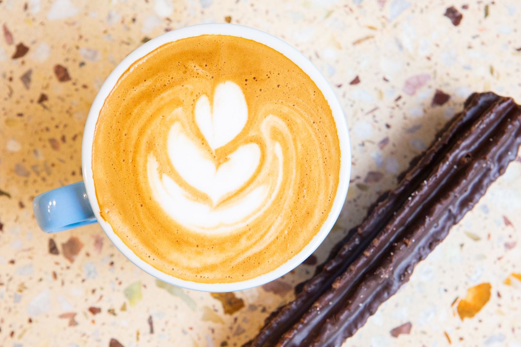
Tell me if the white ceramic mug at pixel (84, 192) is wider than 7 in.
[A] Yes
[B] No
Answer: B
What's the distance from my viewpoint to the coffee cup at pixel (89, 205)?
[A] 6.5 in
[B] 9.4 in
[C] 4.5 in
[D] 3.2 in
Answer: B
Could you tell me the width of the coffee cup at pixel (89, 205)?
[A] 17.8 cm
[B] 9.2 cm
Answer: B
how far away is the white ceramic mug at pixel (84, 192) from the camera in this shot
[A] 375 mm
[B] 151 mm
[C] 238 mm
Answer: C
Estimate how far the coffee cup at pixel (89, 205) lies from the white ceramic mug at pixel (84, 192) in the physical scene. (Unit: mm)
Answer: 5 mm
